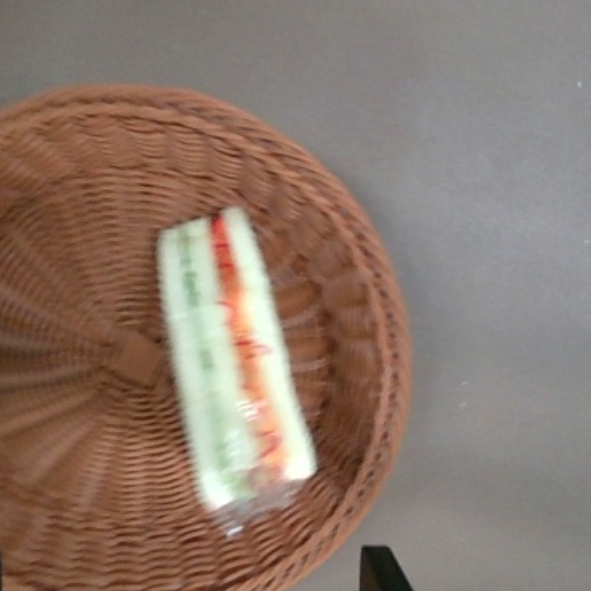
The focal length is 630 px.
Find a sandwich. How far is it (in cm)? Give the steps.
Location: (233, 371)
Edge pixels: (177, 385), (286, 356)
Apparent size = √((286 − 177)² + (385 − 356)²) = 113 px
Physical size ≈ 5.2 cm
Distance = focal length × physical size ÷ apparent size = 630 × 5.2 ÷ 113 = 29.0 cm
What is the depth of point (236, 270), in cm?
30.5
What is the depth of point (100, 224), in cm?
34.4
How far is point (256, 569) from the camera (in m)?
0.35
